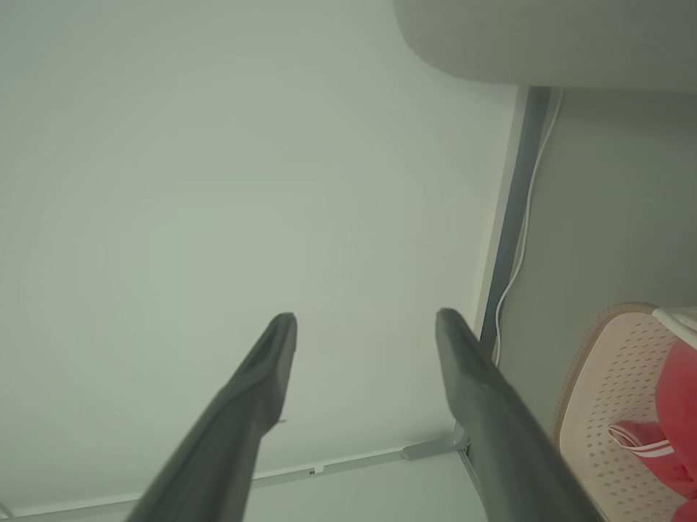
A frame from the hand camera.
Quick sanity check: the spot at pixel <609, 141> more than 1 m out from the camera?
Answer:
nope
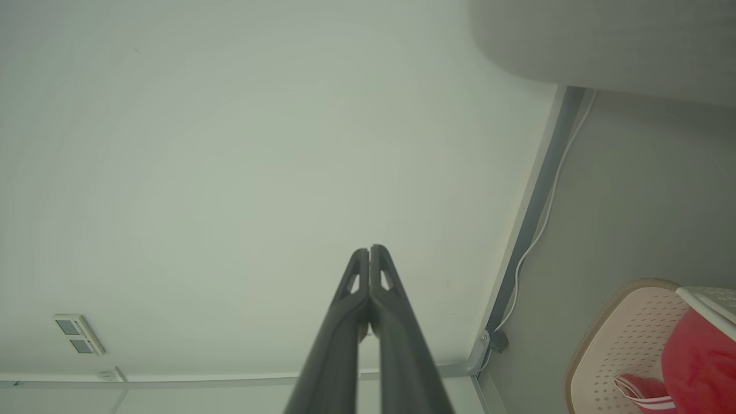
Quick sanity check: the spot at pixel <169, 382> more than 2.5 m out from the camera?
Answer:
nope
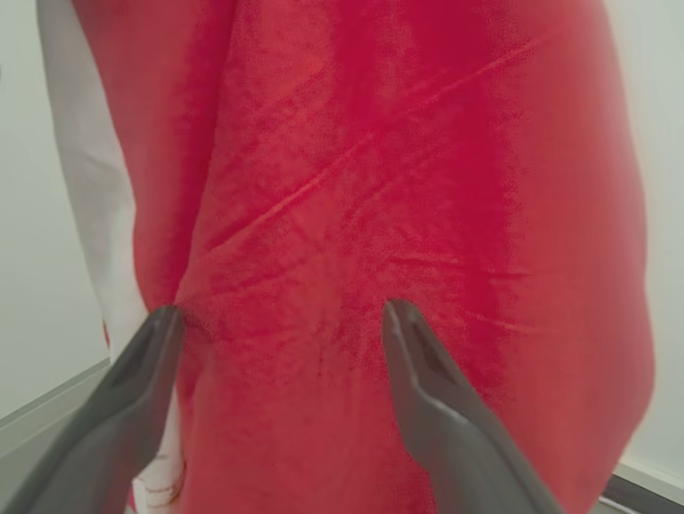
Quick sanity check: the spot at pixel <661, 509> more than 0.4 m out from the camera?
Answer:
yep
